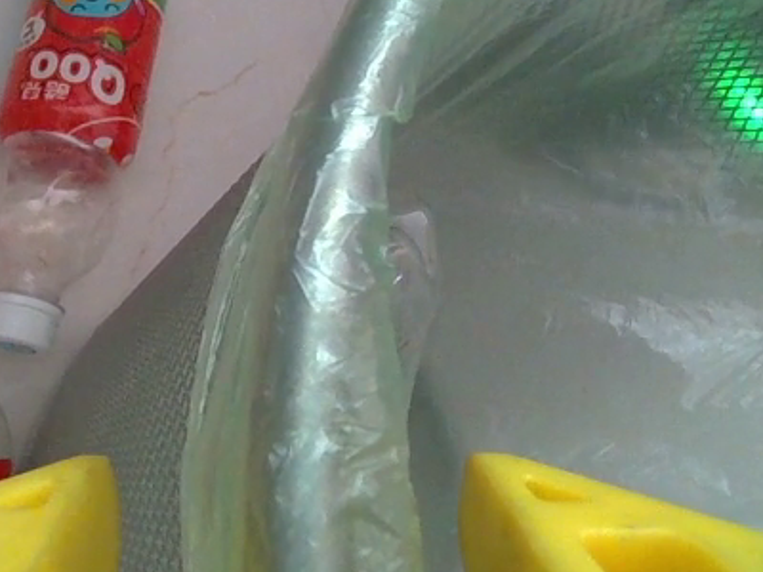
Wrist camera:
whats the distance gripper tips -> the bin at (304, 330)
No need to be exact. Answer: About 3cm
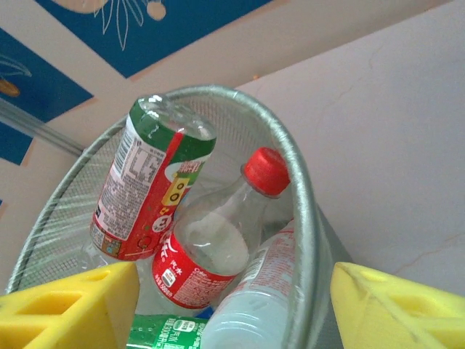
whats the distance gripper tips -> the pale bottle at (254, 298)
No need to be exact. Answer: About 6cm
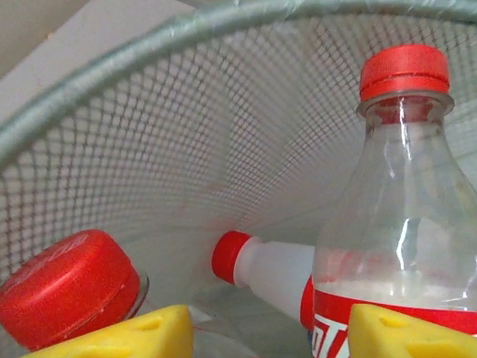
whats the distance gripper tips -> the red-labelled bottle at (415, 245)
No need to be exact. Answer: About 5cm
